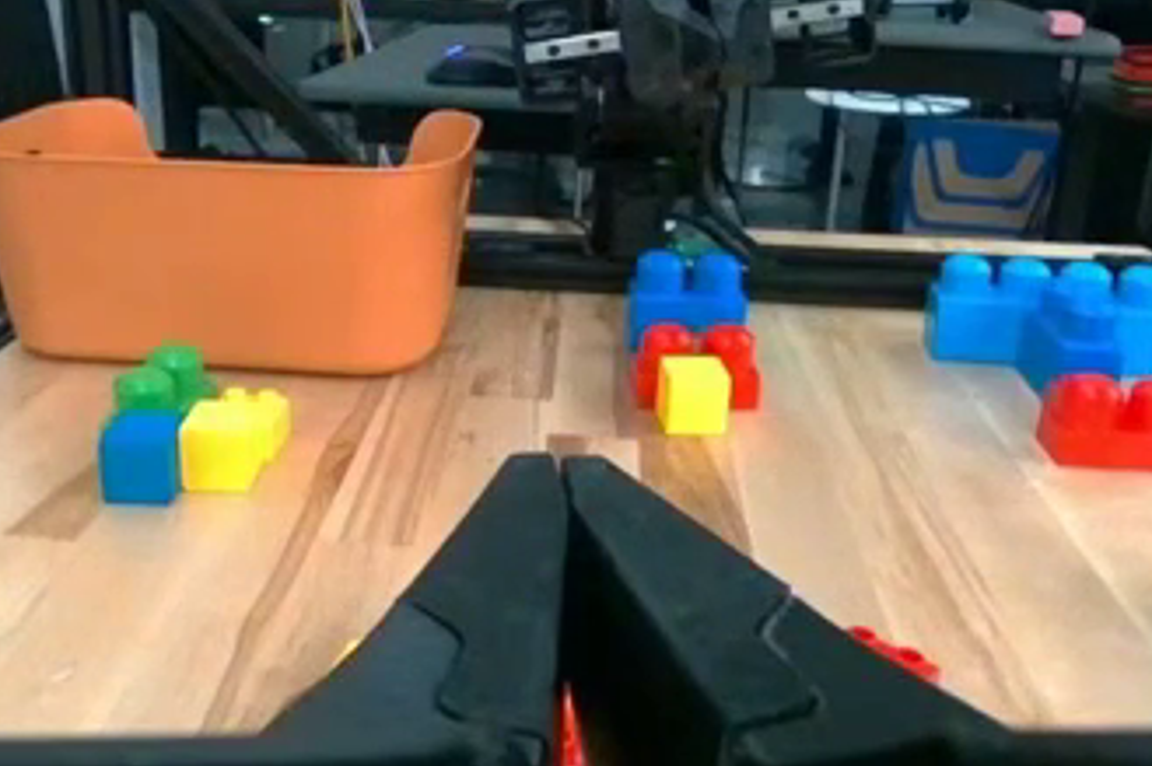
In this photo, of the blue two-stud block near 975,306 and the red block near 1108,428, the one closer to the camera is the red block.
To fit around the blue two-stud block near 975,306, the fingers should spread 0.055 m.
